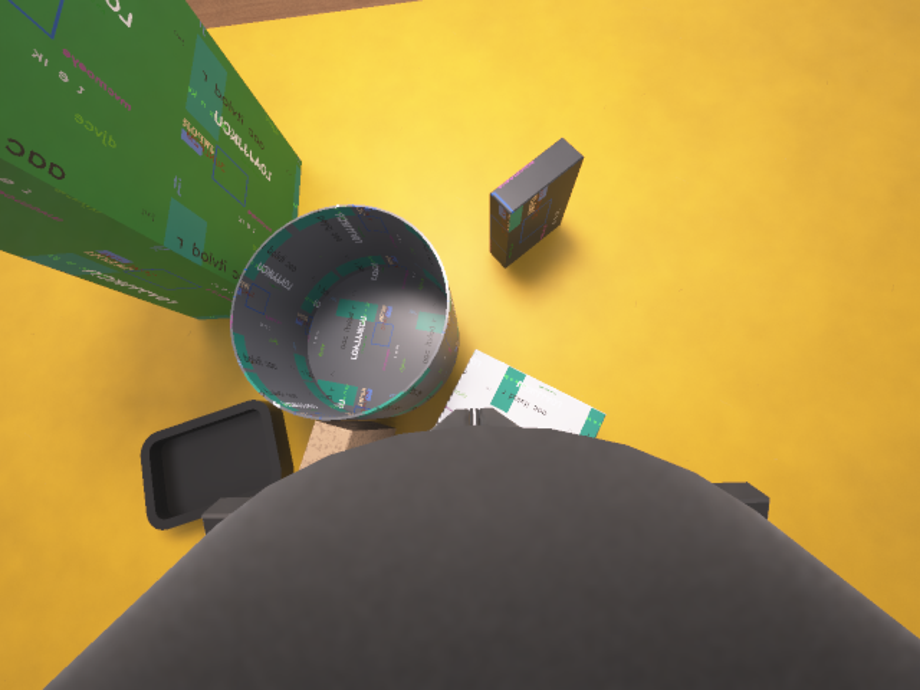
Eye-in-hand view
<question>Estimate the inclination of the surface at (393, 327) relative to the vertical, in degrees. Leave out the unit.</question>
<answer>90</answer>
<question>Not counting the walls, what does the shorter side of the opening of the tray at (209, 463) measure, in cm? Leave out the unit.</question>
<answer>5.9</answer>
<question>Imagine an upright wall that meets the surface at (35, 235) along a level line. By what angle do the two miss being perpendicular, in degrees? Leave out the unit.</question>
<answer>90</answer>
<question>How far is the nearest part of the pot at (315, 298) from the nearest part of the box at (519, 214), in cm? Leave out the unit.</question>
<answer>5.2</answer>
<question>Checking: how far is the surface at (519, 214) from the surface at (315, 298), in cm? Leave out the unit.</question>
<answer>17.5</answer>
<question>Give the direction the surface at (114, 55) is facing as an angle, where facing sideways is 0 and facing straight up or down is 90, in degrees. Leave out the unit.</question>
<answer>0</answer>
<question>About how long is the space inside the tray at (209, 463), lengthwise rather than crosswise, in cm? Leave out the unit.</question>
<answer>9.2</answer>
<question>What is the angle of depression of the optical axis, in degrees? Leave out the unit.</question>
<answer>77</answer>
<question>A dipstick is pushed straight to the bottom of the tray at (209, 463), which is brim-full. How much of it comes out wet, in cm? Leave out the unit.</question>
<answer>1.0</answer>
